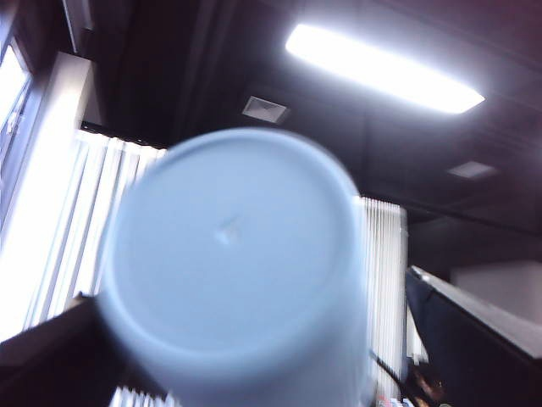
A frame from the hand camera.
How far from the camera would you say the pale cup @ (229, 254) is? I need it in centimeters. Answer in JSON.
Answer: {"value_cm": 8.6}
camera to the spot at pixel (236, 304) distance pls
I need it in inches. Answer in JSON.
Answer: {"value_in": 3.2}
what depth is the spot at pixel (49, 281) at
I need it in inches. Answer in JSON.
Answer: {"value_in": 94.7}
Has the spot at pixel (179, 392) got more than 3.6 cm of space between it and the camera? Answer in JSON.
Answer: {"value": true}
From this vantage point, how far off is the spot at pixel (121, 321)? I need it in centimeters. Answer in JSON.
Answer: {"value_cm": 8.1}
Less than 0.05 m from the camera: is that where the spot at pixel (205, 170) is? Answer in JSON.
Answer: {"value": false}
